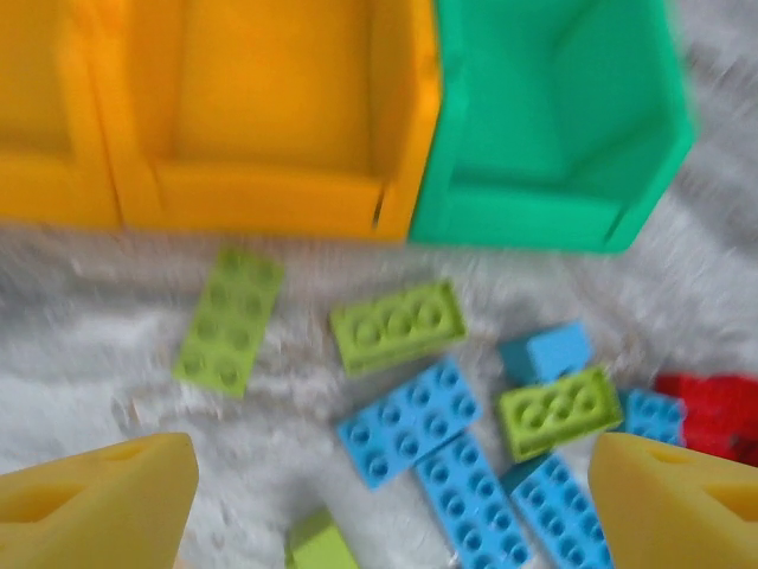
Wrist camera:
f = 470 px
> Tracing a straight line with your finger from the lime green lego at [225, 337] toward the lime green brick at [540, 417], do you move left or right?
right
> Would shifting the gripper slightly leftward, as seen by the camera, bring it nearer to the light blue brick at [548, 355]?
no
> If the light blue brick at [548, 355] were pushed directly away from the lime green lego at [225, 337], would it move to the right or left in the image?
right
